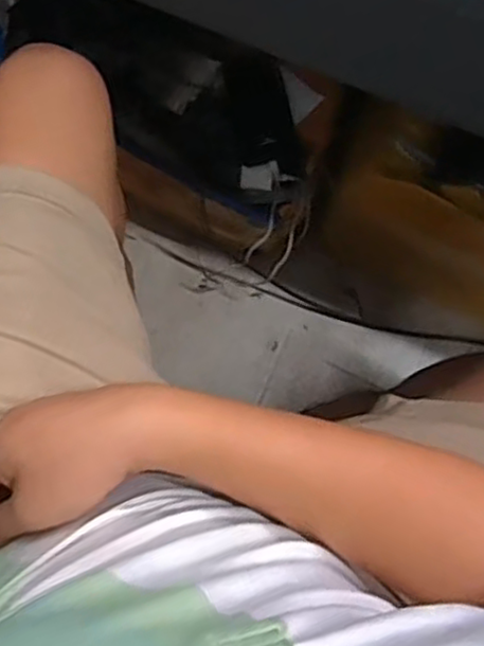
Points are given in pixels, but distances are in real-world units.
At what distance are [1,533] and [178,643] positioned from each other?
8.15 inches

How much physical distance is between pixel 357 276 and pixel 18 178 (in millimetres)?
672

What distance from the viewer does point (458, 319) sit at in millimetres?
1091

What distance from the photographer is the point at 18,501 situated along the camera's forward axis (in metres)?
0.440

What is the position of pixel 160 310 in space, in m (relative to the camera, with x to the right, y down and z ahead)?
(-0.125, -0.024, 1.107)

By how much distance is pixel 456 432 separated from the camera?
2.081 ft

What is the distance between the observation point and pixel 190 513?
460mm

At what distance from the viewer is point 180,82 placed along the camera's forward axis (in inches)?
36.74

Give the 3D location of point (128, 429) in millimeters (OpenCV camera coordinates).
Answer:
(-67, 59, 441)

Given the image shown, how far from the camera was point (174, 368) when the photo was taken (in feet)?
3.610

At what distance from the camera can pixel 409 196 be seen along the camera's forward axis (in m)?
0.871

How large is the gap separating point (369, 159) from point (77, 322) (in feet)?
1.435

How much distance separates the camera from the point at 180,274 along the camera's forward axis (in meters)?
1.113

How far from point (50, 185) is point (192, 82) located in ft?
1.407

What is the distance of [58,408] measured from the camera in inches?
17.48

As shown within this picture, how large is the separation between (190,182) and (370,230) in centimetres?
25.9

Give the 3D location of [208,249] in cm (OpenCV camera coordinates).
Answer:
(-5.4, -11.8, 111.9)
